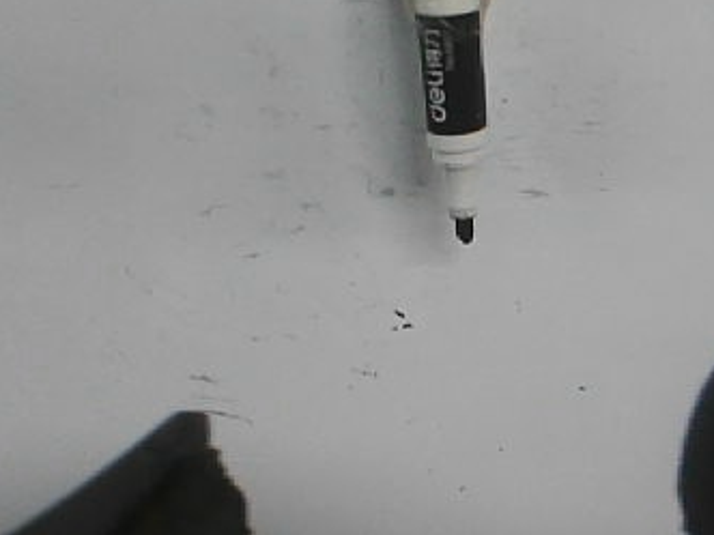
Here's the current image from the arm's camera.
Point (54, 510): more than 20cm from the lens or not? No
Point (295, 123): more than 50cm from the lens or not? No
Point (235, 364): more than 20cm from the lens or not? Yes
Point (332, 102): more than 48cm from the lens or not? No
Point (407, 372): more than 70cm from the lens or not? No
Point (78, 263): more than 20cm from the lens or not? Yes
